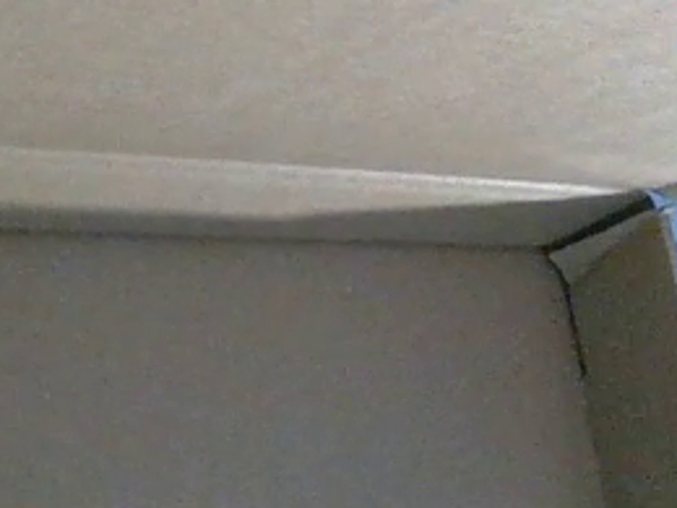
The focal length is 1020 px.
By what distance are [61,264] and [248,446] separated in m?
0.077

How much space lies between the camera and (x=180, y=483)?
29.0 centimetres

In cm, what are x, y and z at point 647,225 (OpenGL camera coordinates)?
(10.3, 1.0, -34.0)

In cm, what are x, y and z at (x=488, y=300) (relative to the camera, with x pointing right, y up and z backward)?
(5.3, -1.6, -36.4)

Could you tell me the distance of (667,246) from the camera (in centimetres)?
33.4

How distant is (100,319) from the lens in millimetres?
292

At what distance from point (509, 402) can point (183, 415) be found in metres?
0.119

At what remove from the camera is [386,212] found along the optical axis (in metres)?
0.302

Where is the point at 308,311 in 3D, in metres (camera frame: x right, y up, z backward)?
(-0.010, -0.018, -0.326)

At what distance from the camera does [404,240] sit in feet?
1.127

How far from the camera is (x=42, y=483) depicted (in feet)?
0.890

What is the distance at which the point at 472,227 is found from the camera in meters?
0.337

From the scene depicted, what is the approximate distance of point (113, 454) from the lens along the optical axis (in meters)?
0.283

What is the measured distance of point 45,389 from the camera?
0.914 feet

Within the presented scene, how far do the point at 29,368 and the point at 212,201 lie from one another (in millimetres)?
69
